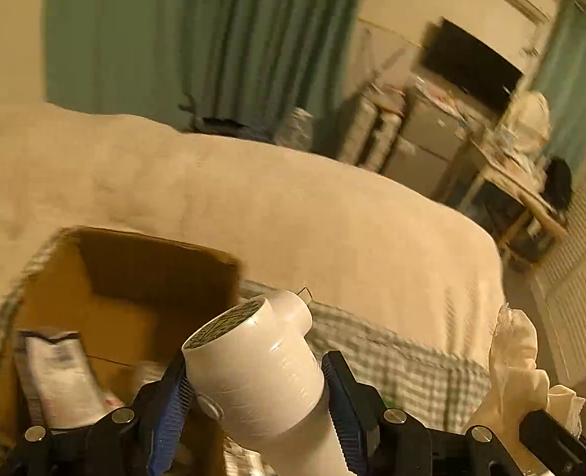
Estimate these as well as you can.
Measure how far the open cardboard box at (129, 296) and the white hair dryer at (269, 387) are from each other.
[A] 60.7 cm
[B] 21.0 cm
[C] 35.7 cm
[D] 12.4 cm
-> [C]
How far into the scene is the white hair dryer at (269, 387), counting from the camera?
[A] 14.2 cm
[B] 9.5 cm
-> [B]
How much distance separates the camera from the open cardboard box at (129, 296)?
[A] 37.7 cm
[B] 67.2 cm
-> [A]
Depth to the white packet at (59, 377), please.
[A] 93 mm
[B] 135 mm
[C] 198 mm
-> [C]
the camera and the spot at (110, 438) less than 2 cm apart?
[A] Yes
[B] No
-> [B]
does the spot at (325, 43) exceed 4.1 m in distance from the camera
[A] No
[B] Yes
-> [A]
